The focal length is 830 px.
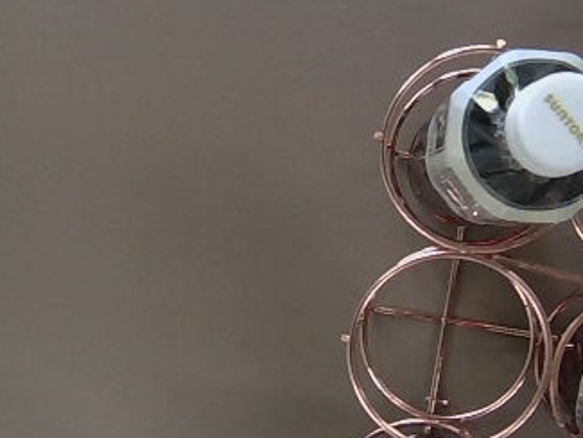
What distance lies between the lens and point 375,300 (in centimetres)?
46.8

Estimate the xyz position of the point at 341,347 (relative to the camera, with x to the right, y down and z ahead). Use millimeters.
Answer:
(29, 73, 471)

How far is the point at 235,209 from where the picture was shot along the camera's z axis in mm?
483

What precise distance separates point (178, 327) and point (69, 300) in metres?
0.07

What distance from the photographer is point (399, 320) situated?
1.526 feet

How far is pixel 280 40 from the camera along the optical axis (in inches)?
18.80

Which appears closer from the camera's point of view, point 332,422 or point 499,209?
point 499,209

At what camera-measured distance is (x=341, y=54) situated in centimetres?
47.1

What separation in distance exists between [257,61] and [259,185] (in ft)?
0.23

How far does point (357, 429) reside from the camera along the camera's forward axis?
0.47 m

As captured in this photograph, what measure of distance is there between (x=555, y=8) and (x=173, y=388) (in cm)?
30.4

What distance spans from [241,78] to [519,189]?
22.1 cm

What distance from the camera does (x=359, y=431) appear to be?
0.47 metres

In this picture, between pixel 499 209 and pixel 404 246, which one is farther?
pixel 404 246

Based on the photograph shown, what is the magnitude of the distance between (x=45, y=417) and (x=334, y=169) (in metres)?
0.23

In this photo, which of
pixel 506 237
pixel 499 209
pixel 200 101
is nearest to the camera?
pixel 499 209

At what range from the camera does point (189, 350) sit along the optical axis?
1.601 feet

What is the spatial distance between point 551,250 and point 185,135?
217mm

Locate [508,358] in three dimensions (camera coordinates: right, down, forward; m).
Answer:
(0.120, 0.077, 0.453)

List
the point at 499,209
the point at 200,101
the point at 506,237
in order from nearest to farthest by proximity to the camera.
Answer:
the point at 499,209, the point at 506,237, the point at 200,101

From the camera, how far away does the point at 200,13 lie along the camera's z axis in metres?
0.49

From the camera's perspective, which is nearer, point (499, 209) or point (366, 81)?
point (499, 209)

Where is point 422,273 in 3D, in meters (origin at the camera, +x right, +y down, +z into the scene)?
(0.073, 0.031, 0.462)
